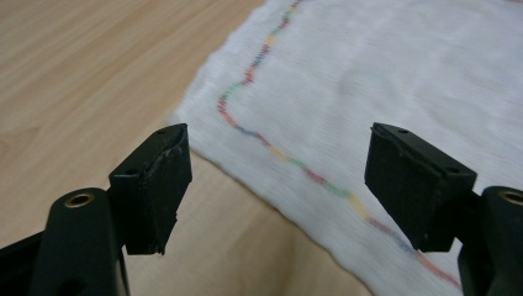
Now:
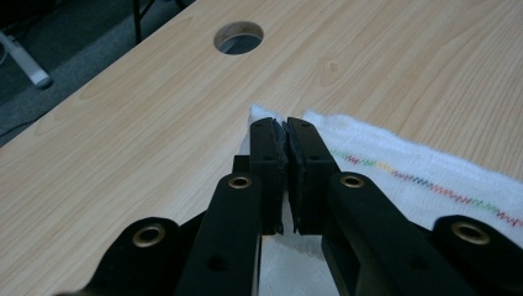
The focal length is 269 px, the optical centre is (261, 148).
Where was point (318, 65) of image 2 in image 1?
out of view
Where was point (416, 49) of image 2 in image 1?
out of view
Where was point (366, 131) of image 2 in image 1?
out of view
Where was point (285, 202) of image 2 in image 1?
on the gripper
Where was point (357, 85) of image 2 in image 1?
out of view
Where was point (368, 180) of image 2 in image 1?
on the gripper
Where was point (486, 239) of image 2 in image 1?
on the gripper
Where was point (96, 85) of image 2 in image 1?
out of view
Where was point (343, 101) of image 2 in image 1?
out of view
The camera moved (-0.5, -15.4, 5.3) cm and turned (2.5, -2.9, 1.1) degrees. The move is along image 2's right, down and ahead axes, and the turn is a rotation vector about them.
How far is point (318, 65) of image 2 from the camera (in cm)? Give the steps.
Same point in image 1: out of view, so can't triangulate
Estimated depth ≈ 23.3 cm
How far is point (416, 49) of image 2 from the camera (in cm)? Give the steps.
Same point in image 1: out of view, so can't triangulate
Estimated depth ≈ 22.9 cm
